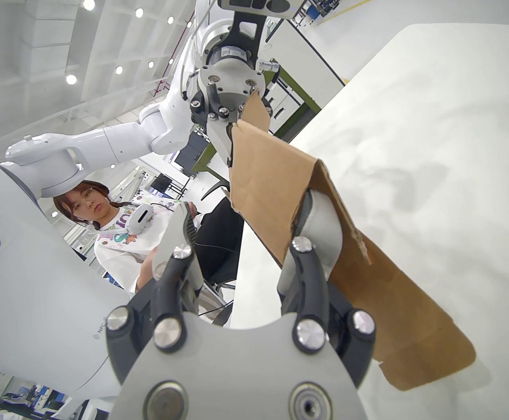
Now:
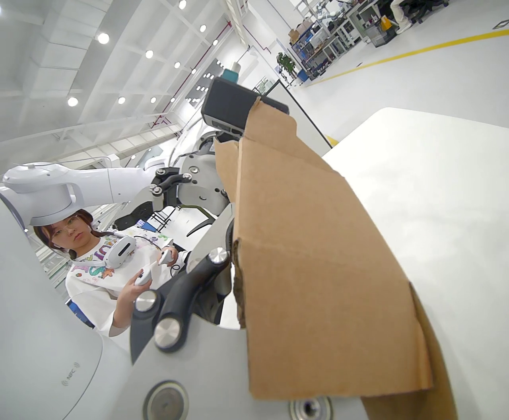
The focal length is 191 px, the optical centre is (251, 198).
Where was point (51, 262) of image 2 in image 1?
[84, 238]
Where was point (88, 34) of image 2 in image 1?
[73, 3]
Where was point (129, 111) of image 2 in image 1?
[129, 81]
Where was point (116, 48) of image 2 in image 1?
[104, 12]
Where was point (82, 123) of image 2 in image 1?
[85, 101]
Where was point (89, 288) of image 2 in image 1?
[116, 254]
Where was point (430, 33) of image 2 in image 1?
out of view
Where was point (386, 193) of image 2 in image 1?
[417, 117]
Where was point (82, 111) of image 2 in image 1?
[82, 88]
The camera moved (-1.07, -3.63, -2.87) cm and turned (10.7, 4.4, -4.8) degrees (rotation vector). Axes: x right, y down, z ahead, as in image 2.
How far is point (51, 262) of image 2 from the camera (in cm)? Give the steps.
Same point in image 1: (84, 238)
Lens distortion: too large to triangulate
Depth by eye ≈ 397.4 cm
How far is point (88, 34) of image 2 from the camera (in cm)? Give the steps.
Same point in image 1: (73, 3)
Lens distortion: too large to triangulate
Depth by eye ≈ 336.0 cm
